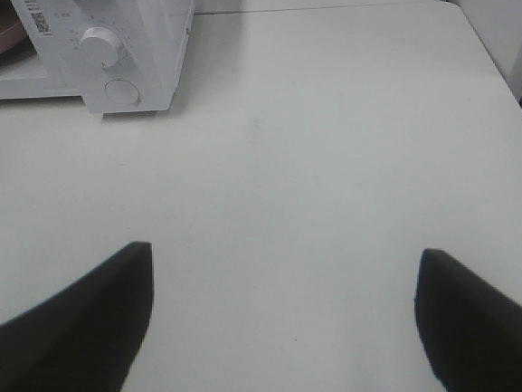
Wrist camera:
In the gripper's own frame, where vertically is the microwave at pixel column 136, row 22 compared with the gripper's line of pointing? Tell me briefly.

Should be 0.038 m up.

